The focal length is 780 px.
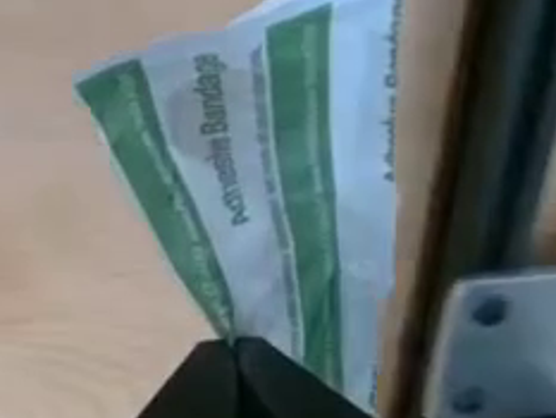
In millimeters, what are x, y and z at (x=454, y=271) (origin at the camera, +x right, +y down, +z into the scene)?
(45, 17, 214)

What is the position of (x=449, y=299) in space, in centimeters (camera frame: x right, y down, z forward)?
(4.4, 2.4, 21.3)

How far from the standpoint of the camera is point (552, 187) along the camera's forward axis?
229 mm

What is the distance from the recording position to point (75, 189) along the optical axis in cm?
19.0

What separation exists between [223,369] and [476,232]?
5.12 inches

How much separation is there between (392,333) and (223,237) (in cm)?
13.4

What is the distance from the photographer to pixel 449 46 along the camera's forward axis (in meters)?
0.201

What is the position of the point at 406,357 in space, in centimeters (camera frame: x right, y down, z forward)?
(3.6, 4.4, 23.4)

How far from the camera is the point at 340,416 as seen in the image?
7.9 centimetres

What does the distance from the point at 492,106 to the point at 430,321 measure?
0.203ft

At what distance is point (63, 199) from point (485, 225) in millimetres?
108

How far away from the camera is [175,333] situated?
0.719 ft

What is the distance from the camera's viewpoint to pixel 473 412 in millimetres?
237

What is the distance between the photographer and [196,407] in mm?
80

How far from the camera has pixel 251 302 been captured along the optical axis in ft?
0.367

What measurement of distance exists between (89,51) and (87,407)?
0.108m

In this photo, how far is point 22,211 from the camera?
188 millimetres
